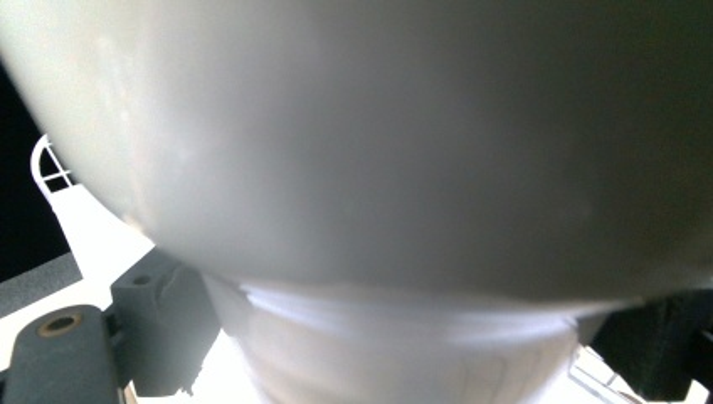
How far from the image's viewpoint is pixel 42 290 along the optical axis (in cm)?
110.9

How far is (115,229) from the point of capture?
25.8 cm

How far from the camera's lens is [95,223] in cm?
26.3

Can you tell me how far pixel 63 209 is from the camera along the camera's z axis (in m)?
0.273
